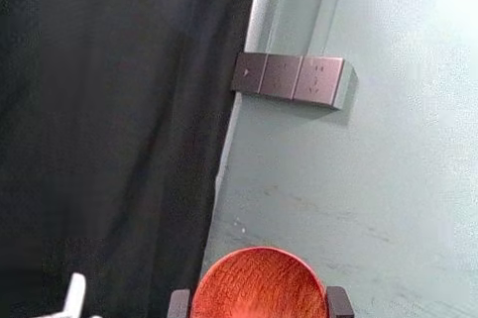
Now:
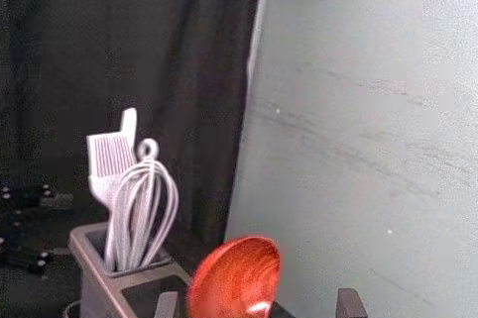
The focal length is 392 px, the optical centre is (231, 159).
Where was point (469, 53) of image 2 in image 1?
[431, 195]
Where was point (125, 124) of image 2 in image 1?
[72, 297]
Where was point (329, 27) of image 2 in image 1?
[297, 154]
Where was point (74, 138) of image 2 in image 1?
[21, 247]
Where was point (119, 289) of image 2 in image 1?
out of view
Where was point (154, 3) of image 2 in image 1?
[125, 118]
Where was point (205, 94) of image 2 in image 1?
[170, 208]
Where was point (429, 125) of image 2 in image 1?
[396, 263]
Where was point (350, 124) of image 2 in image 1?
[317, 253]
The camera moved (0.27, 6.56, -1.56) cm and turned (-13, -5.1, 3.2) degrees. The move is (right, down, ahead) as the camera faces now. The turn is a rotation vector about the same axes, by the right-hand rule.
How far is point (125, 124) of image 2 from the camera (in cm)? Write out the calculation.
Match in image 1: (72, 297)
Lens distortion: small
Corrected for the turn = (72, 297) rotated by (13, 5.1, -3.2) degrees = (123, 207)
Shift in y = 207 - 124 = 83 px
Pixels from centre = 207 - 159 = 48 px
Depth = (focal length * move down - pixels from centre * move ahead) / shift = (392 * 6.56 - 48 * (-1.56)) / 83 = (2571.52 - (-74.88)) / 83 = 2646.4 / 83 = 31.9 cm
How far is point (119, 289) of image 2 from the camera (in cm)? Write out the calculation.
Match in image 1: out of view, so can't triangulate
Estimated depth: about 26.1 cm
